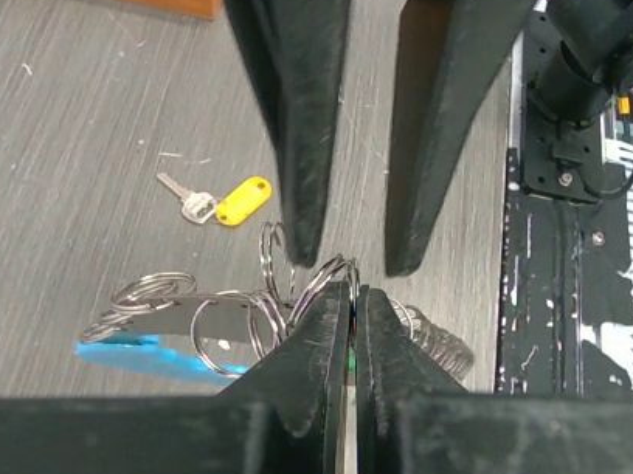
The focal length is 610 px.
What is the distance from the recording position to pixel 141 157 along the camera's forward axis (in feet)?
1.546

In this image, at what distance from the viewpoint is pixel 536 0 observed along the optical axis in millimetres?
111

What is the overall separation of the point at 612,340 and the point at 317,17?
41.9cm

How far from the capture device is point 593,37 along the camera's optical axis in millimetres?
410

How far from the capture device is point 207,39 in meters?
0.523

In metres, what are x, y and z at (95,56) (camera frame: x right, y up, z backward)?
(-0.179, 0.147, -0.504)

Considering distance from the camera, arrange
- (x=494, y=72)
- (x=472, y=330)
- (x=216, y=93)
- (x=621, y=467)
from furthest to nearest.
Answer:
(x=216, y=93) > (x=472, y=330) > (x=494, y=72) > (x=621, y=467)

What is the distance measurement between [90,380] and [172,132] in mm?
195

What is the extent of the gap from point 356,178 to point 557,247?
170mm

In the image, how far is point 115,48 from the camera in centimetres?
50.9

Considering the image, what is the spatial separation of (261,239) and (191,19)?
0.710ft

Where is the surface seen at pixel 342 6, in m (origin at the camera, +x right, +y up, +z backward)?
(0.005, 0.042, -0.109)

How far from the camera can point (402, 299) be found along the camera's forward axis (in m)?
0.443

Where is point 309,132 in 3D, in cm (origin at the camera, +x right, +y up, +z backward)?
(-0.1, 2.1, -12.1)

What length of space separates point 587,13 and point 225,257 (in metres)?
0.309

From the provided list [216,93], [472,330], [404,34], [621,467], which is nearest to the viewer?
[621,467]

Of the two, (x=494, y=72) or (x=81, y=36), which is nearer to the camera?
(x=494, y=72)

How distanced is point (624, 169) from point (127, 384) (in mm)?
431

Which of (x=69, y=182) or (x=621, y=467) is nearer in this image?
(x=621, y=467)

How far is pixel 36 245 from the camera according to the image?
0.434 m

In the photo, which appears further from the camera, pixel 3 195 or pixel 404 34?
pixel 3 195

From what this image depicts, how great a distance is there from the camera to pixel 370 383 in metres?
0.085

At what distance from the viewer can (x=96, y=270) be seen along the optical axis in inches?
17.00
